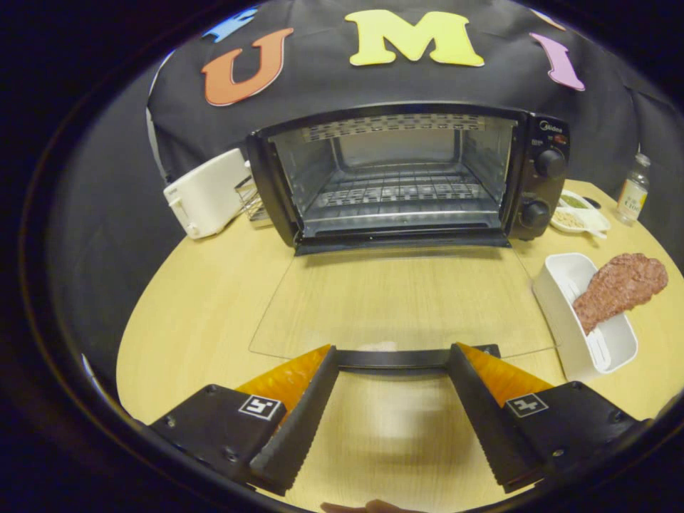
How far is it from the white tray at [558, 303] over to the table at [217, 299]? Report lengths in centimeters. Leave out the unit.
40.9

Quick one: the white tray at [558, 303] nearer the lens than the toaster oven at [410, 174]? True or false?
True

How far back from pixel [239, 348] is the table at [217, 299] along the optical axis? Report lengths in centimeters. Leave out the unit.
7.4

